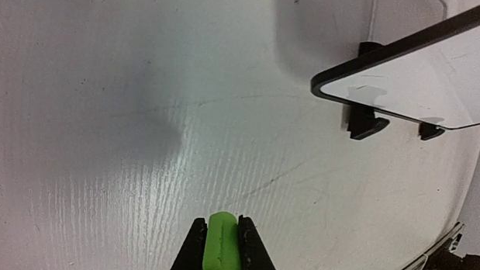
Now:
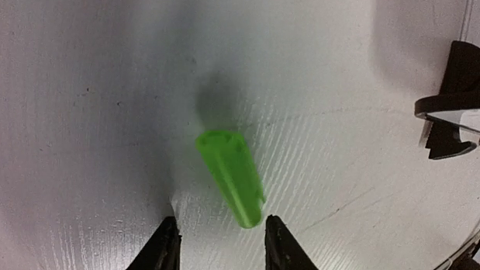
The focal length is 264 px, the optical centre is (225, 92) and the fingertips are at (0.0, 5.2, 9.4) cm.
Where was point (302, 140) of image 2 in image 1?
[228, 117]
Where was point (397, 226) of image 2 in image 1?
[342, 207]
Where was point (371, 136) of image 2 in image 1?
[288, 118]
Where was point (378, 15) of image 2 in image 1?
[279, 27]
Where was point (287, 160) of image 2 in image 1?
[218, 133]
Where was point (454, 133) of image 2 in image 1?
[367, 113]
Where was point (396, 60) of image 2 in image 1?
[301, 59]
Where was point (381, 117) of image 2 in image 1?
[294, 102]
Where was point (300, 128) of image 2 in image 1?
[225, 108]
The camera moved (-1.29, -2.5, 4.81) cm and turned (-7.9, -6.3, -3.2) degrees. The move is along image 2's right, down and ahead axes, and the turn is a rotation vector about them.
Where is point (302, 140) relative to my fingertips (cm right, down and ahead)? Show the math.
Match in image 1: (228, 117)
Lens distortion: small
Without the rotation = (228, 117) rotated by (7.9, 6.3, 3.2) degrees = (257, 81)
Shift in y = 81 - 140 = -59 px
Pixels from centre = 81 - 92 = -11 px
Depth = (focal length * move down - pixels from centre * move ahead) / shift = (264 * (-2.5) - (-11) * 4.81) / (-59) = (-660 - (-52.91)) / (-59) = -607.09 / (-59) = 10.3 cm
Right of the camera: about 3.2 cm
Down from the camera: about 1.9 cm
Offset = (right, down, depth) - fingertips = (3.2, 1.9, 10.3) - (0.0, 5.2, 9.4) = (3.2, -3.3, 0.9) cm
Would closing now pinch that exact spot? no
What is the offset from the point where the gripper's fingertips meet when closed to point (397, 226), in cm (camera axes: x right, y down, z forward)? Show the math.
Match in image 1: (342, 207)
Lens distortion: too large to triangulate
Depth by eye: about 16.1 cm
Right of the camera: about 13.8 cm
Down from the camera: about 10.7 cm
Offset = (right, down, depth) - fingertips = (13.8, 10.7, 16.1) - (0.0, 5.2, 9.4) = (13.8, 5.5, 6.7) cm
Would closing now pinch that exact spot? no
